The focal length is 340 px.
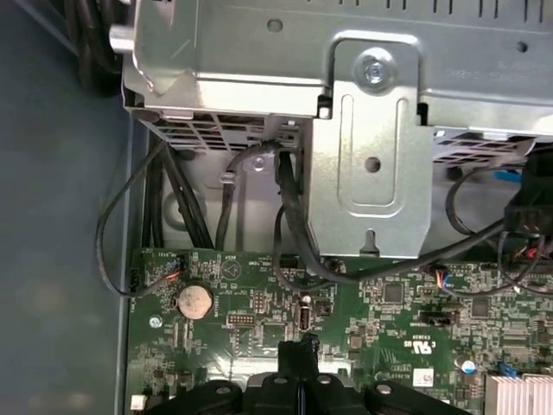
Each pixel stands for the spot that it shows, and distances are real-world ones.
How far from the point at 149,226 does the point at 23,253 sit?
0.106 meters

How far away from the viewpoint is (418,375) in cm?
21.6

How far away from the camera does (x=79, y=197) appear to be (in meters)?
0.148

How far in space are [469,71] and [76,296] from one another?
0.624 feet

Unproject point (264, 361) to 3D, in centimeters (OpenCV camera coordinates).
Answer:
(-0.7, 9.2, 21.1)

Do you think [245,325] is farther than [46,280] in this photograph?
Yes

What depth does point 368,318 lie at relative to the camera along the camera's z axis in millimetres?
215

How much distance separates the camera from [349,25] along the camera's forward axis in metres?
0.133

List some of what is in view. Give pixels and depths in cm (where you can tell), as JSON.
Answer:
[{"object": "drive cage", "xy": [371, 130], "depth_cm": 13.3}, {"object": "black cables", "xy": [293, 218]}]

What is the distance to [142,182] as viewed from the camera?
0.218 meters

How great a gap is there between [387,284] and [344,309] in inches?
1.25

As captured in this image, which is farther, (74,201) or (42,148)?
(74,201)

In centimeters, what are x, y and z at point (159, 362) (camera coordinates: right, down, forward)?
(-7.1, 9.2, 20.7)

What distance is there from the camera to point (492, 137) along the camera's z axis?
143mm

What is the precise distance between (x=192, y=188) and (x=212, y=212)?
0.068 feet

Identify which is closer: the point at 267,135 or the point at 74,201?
the point at 74,201

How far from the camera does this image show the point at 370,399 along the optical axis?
0.347 feet

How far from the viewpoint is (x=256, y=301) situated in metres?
0.211
